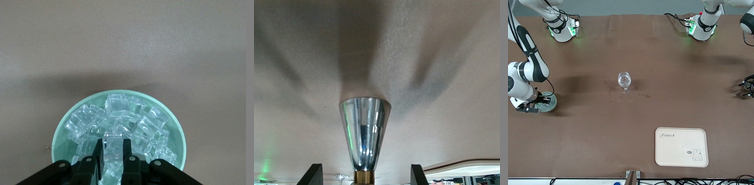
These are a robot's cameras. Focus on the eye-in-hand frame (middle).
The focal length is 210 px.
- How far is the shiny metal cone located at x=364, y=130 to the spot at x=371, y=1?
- around 8.9 centimetres
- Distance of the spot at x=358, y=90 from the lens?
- around 13.7 centimetres
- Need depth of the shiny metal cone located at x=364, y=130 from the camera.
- around 14.2 centimetres
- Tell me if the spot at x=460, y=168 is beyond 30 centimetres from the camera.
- yes
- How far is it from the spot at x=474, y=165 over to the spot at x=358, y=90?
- around 40.2 centimetres
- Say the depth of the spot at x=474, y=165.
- around 43.2 centimetres
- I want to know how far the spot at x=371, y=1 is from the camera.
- around 7.5 centimetres
